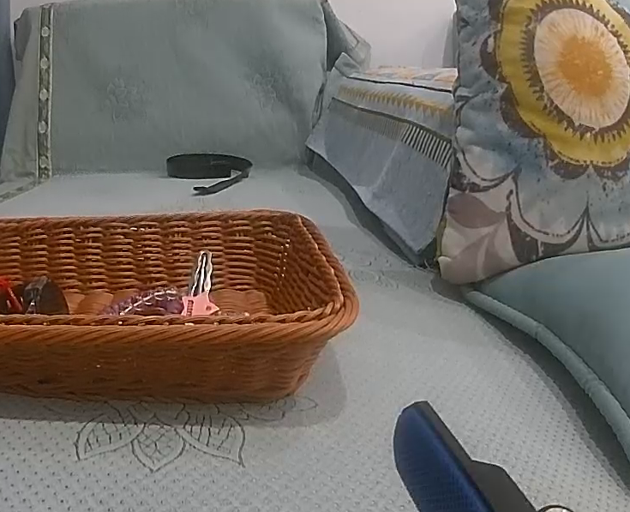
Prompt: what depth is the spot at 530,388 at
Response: 0.338 m

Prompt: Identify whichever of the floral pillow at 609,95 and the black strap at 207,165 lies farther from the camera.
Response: The black strap

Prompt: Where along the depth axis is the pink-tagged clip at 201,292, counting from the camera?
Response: 0.311 m

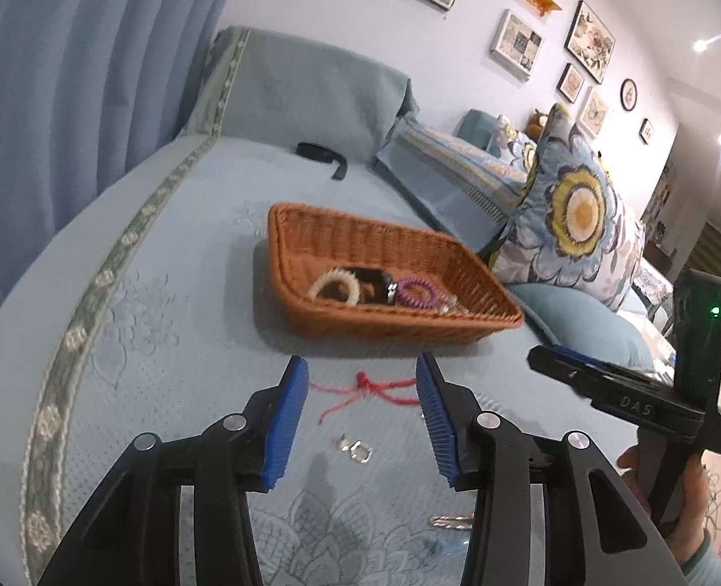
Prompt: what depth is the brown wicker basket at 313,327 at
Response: 0.271 m

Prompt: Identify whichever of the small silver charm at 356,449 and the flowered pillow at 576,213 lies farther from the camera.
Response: The flowered pillow

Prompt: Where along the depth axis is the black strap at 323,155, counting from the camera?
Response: 0.988 m

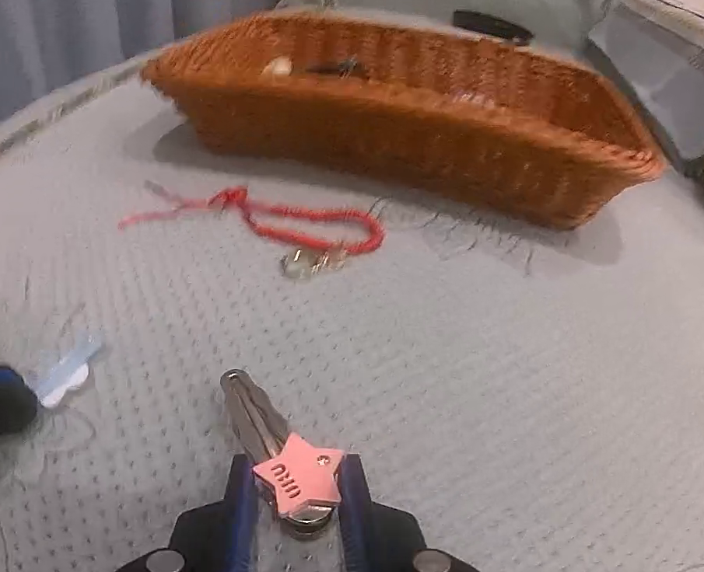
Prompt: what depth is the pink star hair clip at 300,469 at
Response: 0.113 m

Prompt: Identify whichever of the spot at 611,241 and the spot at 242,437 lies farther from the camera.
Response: The spot at 611,241

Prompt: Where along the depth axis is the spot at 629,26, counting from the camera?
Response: 0.735 m

